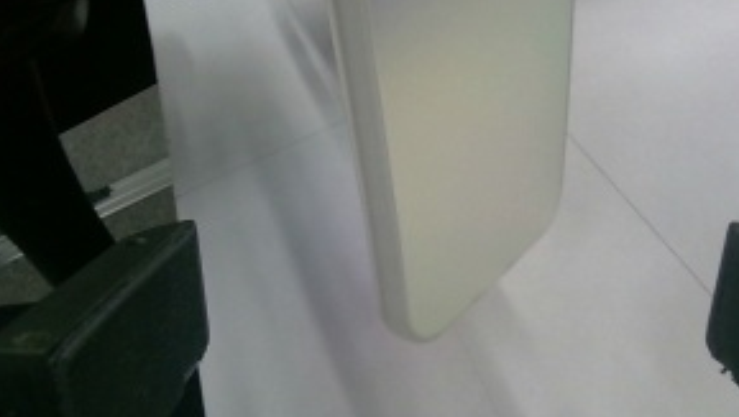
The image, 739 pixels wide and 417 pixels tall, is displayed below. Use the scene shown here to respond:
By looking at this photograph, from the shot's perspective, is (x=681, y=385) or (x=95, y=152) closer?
(x=681, y=385)

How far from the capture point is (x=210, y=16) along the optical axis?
1.433ft

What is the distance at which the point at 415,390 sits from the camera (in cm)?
21.3

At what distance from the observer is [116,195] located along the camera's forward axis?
1597 mm

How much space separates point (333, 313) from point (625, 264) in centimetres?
12.4

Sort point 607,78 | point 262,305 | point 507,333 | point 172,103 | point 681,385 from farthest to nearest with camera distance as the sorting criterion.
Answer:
point 172,103
point 607,78
point 262,305
point 507,333
point 681,385

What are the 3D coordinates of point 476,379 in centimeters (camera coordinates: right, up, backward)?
(4.1, -6.5, -20.9)

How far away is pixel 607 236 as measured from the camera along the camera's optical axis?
0.23 meters

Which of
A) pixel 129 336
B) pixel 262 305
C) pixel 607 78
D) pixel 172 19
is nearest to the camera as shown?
pixel 129 336

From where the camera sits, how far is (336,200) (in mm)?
285

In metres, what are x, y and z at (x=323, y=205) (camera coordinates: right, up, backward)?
(-0.023, 0.001, -0.286)

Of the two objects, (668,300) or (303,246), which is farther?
(303,246)

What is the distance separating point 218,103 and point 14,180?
187mm

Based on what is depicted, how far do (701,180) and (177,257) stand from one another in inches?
8.89

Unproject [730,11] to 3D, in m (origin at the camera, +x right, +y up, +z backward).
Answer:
(0.193, 0.105, -0.285)

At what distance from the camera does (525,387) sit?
20.1cm

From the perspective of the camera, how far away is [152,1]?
480mm

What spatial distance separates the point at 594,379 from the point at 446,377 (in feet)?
0.18

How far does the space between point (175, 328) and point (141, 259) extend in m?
0.01

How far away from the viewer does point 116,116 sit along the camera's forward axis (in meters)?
1.82

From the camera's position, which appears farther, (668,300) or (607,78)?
(607,78)

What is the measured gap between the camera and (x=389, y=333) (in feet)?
0.76

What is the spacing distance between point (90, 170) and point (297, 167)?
5.225 feet
